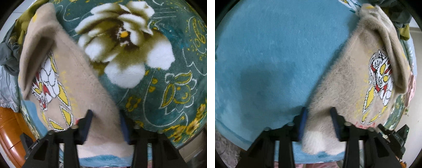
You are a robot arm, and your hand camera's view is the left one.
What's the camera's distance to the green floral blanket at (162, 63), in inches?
Roughly 2.6 in.
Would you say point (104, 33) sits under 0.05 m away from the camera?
no
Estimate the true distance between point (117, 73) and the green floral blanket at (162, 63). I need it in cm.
5.3 cm
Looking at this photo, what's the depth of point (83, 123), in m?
The depth is 0.083 m.
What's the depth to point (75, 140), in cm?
Around 5.8 cm.
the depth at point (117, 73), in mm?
I'd estimate 90 mm.
